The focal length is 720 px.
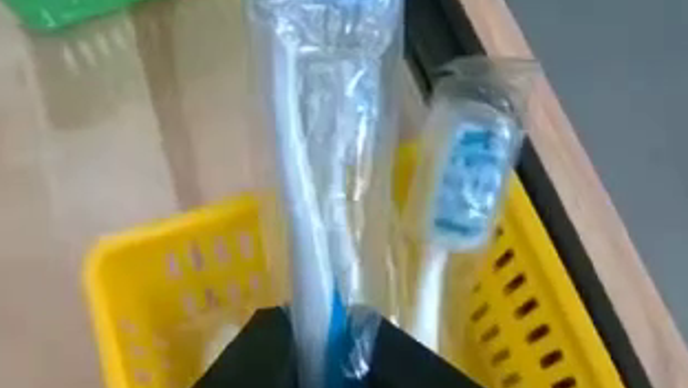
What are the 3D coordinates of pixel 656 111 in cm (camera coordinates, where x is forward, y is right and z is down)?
(127.0, 51.6, -13.8)

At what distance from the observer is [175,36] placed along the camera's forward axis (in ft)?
0.888

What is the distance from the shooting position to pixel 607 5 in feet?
4.455

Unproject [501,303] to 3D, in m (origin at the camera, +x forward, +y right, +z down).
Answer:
(0.201, 0.042, 0.030)

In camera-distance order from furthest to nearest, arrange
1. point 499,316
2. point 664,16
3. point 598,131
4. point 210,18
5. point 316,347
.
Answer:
point 664,16
point 598,131
point 210,18
point 499,316
point 316,347

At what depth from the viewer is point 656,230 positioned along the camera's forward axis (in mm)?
1180

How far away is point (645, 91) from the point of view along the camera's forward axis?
1286 millimetres

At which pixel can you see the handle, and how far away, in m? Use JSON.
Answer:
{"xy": [320, 338], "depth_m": 0.095}

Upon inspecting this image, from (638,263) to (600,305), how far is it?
22 millimetres

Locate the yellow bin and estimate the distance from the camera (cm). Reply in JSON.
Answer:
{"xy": [186, 309], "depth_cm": 20.0}

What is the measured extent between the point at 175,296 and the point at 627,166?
3.767 feet

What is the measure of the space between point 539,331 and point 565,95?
1146 millimetres

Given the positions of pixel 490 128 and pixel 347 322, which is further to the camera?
pixel 490 128

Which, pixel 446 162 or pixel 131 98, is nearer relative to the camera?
pixel 446 162

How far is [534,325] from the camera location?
0.189m

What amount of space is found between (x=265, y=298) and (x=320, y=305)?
0.120m

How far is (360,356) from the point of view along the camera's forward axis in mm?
89

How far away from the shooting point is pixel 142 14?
10.80 inches

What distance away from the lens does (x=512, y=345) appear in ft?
0.662

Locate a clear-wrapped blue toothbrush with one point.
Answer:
(334, 76)
